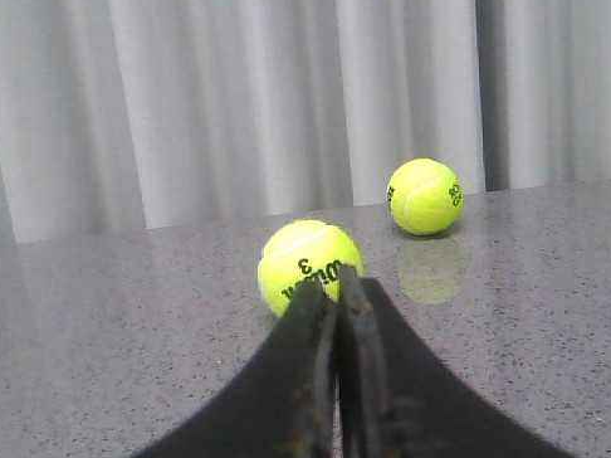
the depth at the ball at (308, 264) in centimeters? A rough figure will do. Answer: 38
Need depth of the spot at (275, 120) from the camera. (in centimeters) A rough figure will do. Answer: 65
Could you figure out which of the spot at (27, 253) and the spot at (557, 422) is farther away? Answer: spot at (27, 253)
